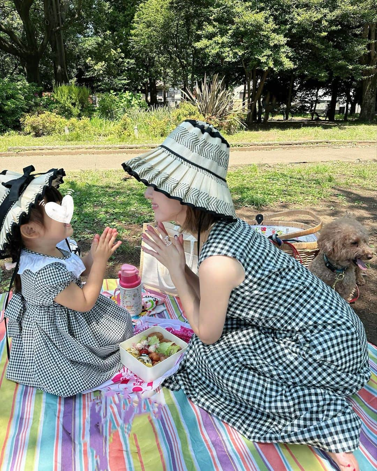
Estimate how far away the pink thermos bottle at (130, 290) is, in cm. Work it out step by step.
Edge pixels: (129, 264), (131, 316)
Actual span ≈ 36.7 cm
Apparent span = √((131 - 129)² + (316 - 264)²) = 52 px
Focal length ≈ 360 px
Depth = focal length × actual span / apparent span = 360 × 36.7 / 52 = 254.1 cm
